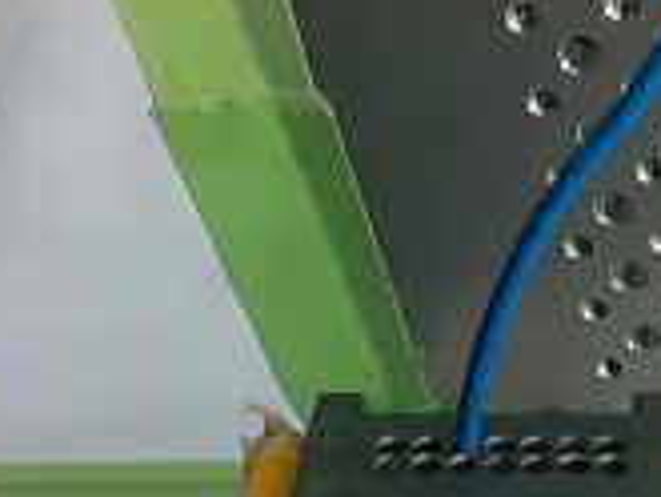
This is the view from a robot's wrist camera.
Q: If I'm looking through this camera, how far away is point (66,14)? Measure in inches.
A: 11.0 inches
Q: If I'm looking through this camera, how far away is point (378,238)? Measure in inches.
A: 11.6 inches
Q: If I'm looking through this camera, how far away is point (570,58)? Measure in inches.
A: 9.9 inches
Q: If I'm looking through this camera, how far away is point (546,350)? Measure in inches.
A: 12.0 inches
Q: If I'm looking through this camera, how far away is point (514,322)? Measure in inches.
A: 11.8 inches
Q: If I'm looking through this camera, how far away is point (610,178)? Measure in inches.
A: 10.4 inches
